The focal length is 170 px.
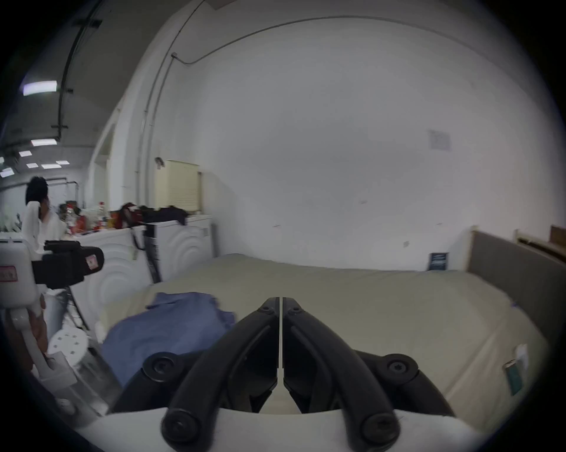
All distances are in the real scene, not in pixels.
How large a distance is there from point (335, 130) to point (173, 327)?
1454 millimetres

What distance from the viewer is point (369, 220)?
1056 millimetres

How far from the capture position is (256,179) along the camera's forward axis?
1316mm

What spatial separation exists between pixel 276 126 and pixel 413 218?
124.1cm

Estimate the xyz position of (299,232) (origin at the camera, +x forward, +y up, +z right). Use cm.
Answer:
(124.4, -4.8, 12.1)

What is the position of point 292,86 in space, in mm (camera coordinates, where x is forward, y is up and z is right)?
(1091, 1179, 80)

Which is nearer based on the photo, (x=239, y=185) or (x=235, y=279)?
(x=235, y=279)

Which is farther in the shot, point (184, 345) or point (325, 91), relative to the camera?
point (325, 91)

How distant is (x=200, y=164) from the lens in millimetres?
1512

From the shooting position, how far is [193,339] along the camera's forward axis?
1.411ft

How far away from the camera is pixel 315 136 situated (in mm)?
1104

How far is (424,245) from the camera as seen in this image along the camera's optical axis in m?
0.921

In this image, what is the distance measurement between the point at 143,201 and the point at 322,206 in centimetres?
185.5

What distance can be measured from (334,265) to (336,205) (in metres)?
0.437

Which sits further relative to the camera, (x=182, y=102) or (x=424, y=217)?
(x=182, y=102)

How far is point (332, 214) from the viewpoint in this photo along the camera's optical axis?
1.141 metres

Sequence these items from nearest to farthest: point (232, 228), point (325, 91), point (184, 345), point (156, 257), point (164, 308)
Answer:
point (184, 345), point (164, 308), point (156, 257), point (325, 91), point (232, 228)

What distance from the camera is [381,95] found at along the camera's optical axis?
87.3cm

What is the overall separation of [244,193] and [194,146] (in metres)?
0.868

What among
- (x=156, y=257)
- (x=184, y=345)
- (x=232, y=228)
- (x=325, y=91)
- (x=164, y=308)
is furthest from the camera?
(x=232, y=228)

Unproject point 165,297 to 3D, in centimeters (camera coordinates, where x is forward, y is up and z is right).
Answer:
(63.8, -34.7, -57.1)

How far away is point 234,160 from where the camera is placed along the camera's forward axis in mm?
1367

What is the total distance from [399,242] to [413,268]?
244mm
